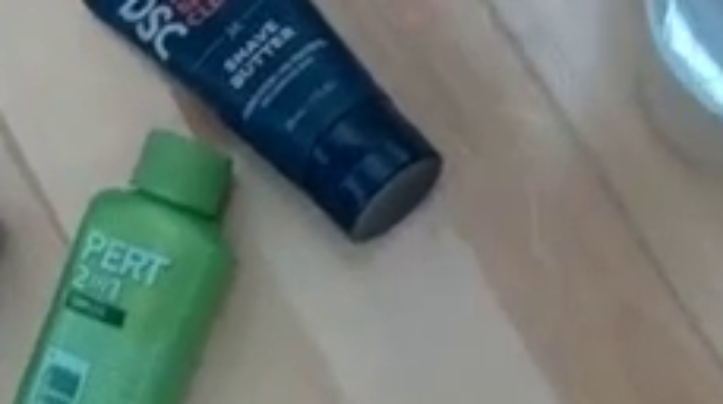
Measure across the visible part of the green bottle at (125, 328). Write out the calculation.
True size ≈ 3.9 cm
Edges: (52, 301), (200, 357)
Size in pixels = sqrt((200 - 52)^2 + (357 - 301)^2) = 158 px
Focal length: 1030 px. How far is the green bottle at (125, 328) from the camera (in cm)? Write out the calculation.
Depth = focal length * true size / size in pixels = 1030 * 3.9 / 158 = 25.4 cm
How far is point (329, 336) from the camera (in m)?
0.26
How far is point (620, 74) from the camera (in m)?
0.24
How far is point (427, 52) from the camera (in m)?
0.25
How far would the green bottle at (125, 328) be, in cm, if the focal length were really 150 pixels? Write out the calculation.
Depth = focal length * true size / size in pixels = 150 * 3.9 / 158 = 3.7 cm
